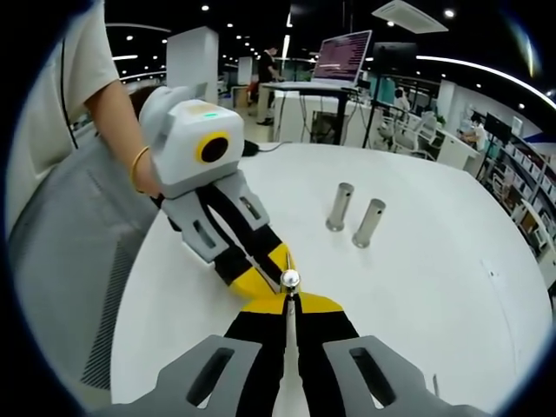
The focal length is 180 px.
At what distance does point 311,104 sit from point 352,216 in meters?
1.80

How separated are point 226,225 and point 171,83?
447.6 centimetres

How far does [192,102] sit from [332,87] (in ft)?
1.66

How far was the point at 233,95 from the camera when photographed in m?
4.37

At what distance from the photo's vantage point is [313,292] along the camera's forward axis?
17.2 centimetres

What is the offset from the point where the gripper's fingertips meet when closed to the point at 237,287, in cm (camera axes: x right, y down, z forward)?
(-3.9, -0.8, -0.4)

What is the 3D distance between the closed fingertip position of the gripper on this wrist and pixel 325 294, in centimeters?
6.2

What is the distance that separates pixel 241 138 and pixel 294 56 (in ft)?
19.29

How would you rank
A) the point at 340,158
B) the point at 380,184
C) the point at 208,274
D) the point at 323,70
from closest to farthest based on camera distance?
1. the point at 208,274
2. the point at 380,184
3. the point at 340,158
4. the point at 323,70

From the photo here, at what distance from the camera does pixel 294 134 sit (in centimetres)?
180.4

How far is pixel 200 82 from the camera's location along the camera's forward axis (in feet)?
9.22

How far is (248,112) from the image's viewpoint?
13.618 feet

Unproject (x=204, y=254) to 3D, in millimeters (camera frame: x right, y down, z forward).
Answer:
(-60, 31, 122)

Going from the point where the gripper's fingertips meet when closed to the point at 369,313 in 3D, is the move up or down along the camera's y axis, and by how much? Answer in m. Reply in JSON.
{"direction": "down", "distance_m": 0.041}

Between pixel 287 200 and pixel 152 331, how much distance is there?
0.841 ft

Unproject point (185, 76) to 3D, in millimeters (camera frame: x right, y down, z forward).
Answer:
(-2123, -2846, 2630)

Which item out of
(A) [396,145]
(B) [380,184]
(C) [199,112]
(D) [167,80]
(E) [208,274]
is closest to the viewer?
(C) [199,112]

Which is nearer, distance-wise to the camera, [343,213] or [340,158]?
[343,213]

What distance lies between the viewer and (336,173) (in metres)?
0.37

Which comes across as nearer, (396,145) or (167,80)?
(396,145)

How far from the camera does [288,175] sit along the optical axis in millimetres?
347

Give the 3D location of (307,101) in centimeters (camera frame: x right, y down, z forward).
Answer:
(21.7, -114.0, 163.3)

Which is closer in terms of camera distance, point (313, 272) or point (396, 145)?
point (313, 272)

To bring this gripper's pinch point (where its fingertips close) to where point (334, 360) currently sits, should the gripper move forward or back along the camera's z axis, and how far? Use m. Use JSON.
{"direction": "back", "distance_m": 0.082}

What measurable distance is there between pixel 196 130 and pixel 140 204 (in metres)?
0.22

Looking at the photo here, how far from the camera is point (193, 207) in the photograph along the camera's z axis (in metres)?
0.14

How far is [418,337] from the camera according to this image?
0.12 metres
